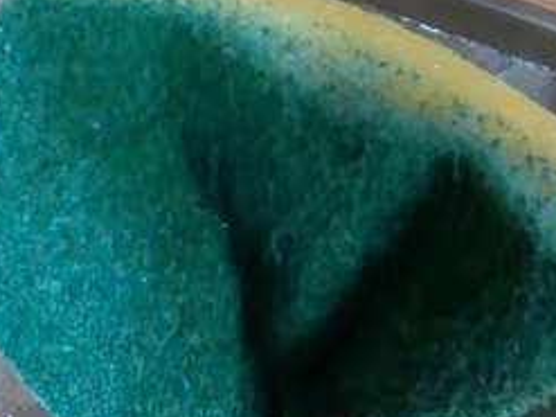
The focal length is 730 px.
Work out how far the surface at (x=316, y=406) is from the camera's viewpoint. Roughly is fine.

8 cm

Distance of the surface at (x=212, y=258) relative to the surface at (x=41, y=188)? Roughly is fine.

2 cm

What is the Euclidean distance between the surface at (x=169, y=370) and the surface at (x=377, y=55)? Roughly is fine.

4 cm

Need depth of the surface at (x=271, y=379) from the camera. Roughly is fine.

8 cm

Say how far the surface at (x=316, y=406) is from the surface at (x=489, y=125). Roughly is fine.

4 cm

